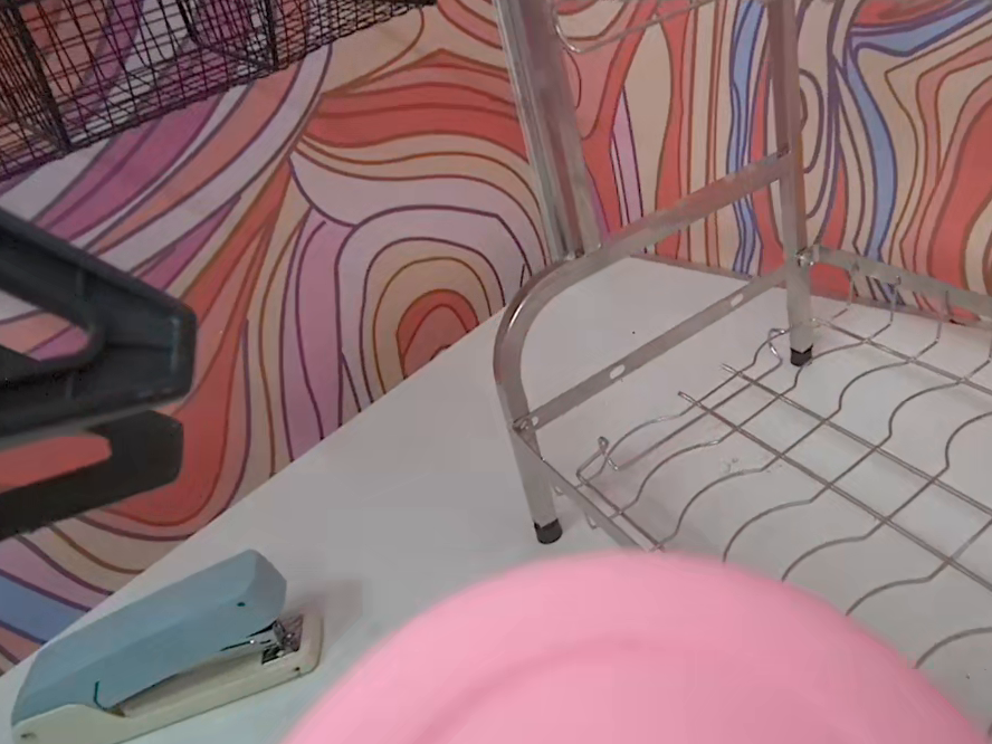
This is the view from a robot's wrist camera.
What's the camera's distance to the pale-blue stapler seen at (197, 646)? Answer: It's 39.5 centimetres away.
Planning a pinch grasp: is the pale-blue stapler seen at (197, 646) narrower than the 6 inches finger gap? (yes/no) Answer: yes
